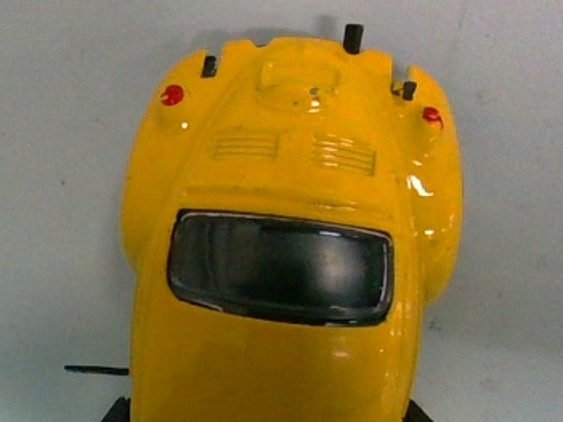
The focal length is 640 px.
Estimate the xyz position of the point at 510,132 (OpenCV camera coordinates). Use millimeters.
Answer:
(33, -11, 102)

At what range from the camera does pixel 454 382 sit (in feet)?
0.401

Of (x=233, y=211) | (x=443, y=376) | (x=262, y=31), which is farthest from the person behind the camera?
(x=443, y=376)

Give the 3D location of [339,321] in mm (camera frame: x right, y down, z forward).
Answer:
(6, 13, 74)

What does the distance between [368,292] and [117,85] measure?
0.186ft

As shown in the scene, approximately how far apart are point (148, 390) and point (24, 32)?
0.212 feet

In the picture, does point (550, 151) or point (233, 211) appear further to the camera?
point (550, 151)

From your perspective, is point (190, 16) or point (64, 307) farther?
point (64, 307)

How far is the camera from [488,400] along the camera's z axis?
12.3 centimetres

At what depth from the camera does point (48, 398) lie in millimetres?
139

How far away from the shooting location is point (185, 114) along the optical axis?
0.089 metres

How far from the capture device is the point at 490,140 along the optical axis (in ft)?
0.336

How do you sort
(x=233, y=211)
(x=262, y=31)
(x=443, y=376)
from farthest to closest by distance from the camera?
(x=443, y=376) > (x=262, y=31) > (x=233, y=211)

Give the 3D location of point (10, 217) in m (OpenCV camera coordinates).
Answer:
(-0.053, 0.001, 0.120)

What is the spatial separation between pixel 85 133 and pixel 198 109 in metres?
0.031

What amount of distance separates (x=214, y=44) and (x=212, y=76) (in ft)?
0.034

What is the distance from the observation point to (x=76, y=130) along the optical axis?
110 millimetres

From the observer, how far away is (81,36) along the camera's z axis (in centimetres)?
10.4

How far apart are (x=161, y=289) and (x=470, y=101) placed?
55mm

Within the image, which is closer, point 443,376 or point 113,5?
point 113,5

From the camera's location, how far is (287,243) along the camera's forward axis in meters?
0.075

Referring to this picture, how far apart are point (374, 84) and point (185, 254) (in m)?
0.035

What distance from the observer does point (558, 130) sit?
10.1 centimetres
